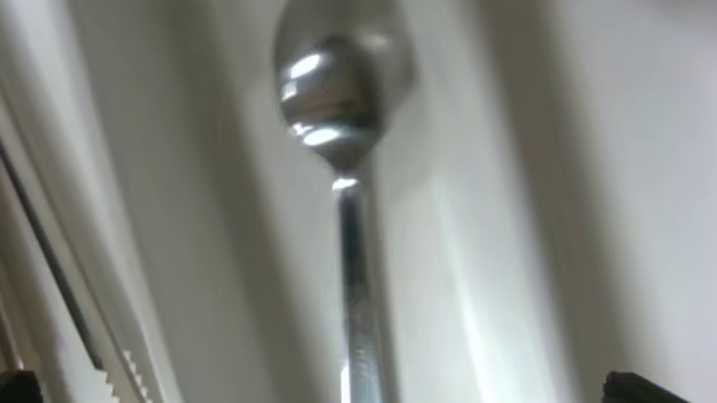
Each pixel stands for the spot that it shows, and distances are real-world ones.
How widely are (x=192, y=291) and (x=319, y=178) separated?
0.057 meters

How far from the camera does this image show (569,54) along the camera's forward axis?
19.1 cm

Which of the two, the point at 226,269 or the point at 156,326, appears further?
the point at 226,269

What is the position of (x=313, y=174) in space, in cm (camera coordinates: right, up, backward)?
(-1.6, 0.9, -20.1)

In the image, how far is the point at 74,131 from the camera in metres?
0.199

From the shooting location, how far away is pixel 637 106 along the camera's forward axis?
192 mm

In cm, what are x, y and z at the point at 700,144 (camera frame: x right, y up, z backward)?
(10.9, 1.9, -19.3)

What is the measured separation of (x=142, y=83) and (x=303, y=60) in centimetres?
5.2

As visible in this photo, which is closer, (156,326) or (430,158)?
(156,326)

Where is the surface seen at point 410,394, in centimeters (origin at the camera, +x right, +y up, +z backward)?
(1.8, -6.8, -20.7)

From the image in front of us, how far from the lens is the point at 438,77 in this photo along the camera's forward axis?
188 mm

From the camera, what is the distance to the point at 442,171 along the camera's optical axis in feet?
0.651

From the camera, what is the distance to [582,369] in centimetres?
20.1

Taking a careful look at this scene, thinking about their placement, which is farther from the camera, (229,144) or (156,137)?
(229,144)

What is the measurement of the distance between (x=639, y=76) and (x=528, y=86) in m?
0.035

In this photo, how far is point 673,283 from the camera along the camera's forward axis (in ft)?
0.647

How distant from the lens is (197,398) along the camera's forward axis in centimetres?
16.8

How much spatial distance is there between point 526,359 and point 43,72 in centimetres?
19.4

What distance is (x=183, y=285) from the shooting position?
0.567ft

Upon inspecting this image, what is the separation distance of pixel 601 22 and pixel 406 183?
0.081 m

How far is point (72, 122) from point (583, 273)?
0.601 feet
